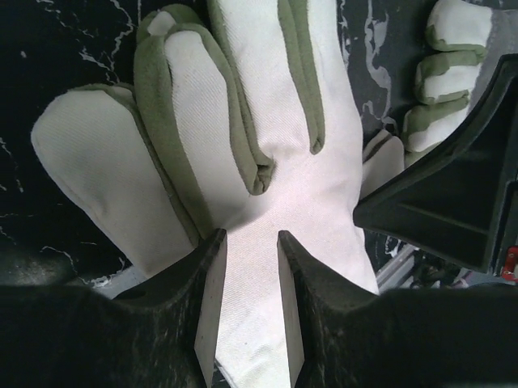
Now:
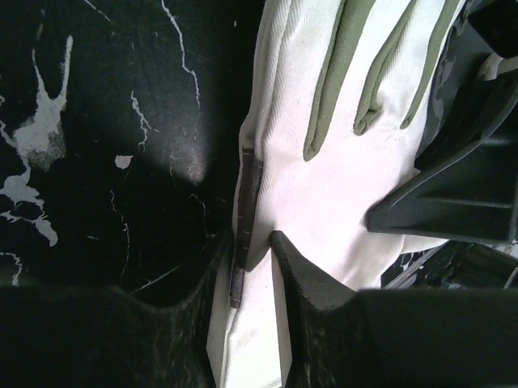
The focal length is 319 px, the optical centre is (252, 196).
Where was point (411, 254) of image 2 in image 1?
[398, 240]
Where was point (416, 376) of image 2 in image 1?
on the gripper
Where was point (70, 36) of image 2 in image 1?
out of view
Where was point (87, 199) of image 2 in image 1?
out of view
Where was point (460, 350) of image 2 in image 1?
on the gripper
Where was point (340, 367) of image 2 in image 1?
on the gripper
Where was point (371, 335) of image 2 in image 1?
on the gripper
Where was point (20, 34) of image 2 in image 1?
out of view
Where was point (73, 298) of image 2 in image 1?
on the gripper
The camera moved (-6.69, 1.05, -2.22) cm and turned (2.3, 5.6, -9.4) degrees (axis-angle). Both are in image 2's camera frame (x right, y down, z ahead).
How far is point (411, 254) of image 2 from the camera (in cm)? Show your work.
Match in image 1: (398, 240)
Lens distortion: small
Corrected for the turn = (398, 240) rotated by (-2.3, -5.6, 9.4) degrees = (353, 271)
Shift in x = 353 - 411 = -58 px
Pixels from centre = 353 - 252 = 101 px
Depth = (focal length × move right - pixels from centre × move ahead) / shift = (319 × (-6.69) - 101 × (-2.22)) / (-58) = (-2134.11 - (-224.22)) / (-58) = -1909.89 / (-58) = 32.9 cm
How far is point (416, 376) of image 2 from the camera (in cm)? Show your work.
Match in image 1: it moves with the camera, so can't triangulate
Depth by eye ≈ 2.9 cm
